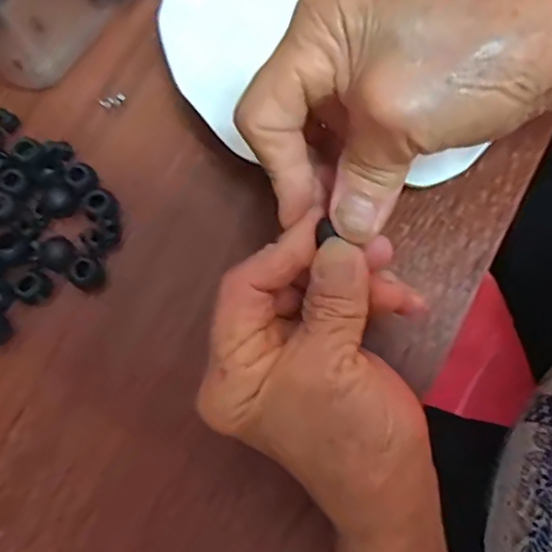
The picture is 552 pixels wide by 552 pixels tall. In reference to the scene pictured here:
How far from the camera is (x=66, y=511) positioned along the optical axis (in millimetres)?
245

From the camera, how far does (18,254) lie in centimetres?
26.0

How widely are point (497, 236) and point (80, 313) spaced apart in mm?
204

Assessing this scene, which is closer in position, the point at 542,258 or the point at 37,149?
the point at 37,149

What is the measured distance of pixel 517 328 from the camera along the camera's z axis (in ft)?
1.521

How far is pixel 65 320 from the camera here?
0.264 metres

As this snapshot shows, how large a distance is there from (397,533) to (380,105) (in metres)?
0.146

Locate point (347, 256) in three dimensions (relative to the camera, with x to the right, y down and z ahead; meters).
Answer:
(0.026, -0.007, 0.208)

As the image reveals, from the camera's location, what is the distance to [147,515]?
0.796 ft

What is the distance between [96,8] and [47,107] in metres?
0.061

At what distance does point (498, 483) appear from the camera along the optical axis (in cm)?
33.3

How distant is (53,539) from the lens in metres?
0.241

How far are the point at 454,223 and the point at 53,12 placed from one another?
9.25 inches

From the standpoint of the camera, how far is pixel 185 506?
0.244m

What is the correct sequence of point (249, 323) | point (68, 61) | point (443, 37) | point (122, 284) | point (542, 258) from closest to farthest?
point (443, 37)
point (249, 323)
point (122, 284)
point (68, 61)
point (542, 258)

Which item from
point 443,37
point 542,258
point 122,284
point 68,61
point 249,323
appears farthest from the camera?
point 542,258

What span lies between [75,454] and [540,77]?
234mm

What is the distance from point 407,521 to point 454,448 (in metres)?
0.249

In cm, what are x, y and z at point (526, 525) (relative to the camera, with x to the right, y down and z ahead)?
(13.5, 13.4, 30.1)

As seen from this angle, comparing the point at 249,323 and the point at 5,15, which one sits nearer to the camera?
the point at 249,323

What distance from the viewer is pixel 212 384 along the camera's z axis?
0.197 meters

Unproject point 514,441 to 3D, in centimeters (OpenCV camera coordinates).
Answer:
(14.6, 10.1, 34.2)
